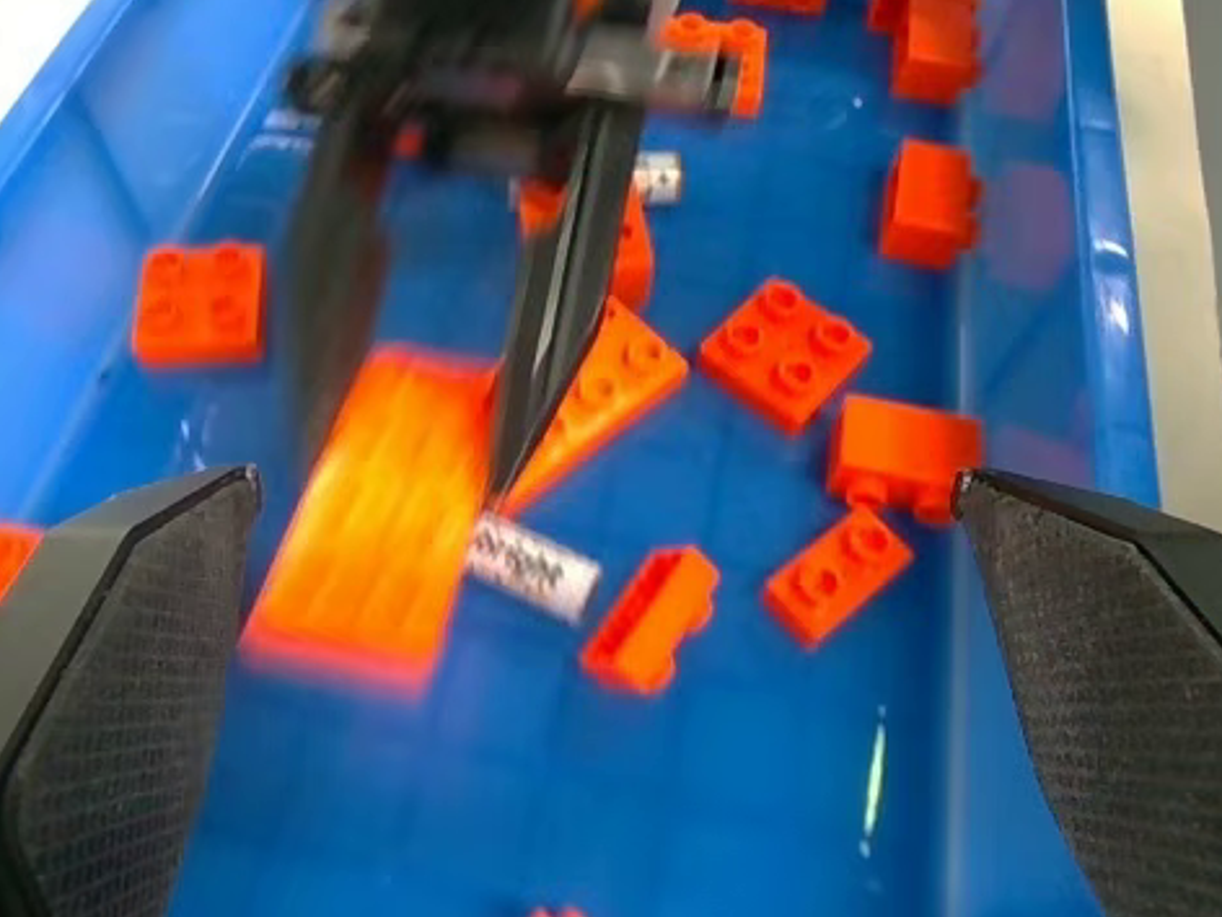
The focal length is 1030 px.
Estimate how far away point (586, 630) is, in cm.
21.5
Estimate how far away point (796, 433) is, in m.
0.237
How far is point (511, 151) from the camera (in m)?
0.191
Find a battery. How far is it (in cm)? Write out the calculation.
Pixel: (532, 566)
Endpoints: (515, 598), (546, 537)
Size in the image = √((546 − 515)² + (598 − 537)²) = 68 px
Physical size ≈ 1.4 cm
Distance = focal length × physical size / size in the image = 1030 × 1.4 / 68 = 21.2 cm
